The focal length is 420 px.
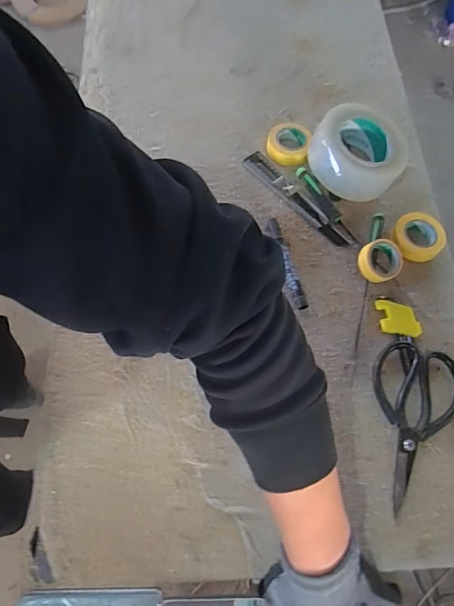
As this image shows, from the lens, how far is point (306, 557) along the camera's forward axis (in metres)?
0.301

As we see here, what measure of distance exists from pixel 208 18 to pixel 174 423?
653 millimetres

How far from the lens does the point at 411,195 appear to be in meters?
0.629

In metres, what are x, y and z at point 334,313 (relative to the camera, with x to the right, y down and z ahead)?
(0.131, 0.015, 0.520)

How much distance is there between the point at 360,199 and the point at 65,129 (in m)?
0.481

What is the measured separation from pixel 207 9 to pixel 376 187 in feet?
1.389

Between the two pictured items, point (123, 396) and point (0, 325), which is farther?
point (0, 325)

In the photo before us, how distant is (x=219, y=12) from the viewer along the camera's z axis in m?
0.745

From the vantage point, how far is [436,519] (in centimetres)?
41.0

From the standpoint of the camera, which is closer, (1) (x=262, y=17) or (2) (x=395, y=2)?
(1) (x=262, y=17)

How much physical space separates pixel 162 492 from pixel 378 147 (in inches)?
21.32

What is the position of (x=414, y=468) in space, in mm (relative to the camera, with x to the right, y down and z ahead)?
(199, 177, 431)

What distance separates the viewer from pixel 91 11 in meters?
0.746

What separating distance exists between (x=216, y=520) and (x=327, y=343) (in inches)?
9.32

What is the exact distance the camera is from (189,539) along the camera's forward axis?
15.16 inches

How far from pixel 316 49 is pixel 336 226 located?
0.375 meters

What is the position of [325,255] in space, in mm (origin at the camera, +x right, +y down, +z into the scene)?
(128, -58, 563)

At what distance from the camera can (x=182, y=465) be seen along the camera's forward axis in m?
0.416

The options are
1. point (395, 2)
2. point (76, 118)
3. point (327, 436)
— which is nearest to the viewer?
point (76, 118)

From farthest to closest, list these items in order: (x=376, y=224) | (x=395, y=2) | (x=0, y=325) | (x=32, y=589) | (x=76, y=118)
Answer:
(x=395, y=2)
(x=0, y=325)
(x=376, y=224)
(x=32, y=589)
(x=76, y=118)

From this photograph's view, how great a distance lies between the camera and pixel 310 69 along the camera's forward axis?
73.3cm

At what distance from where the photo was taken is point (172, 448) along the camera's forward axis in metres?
0.425

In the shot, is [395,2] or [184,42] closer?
[184,42]
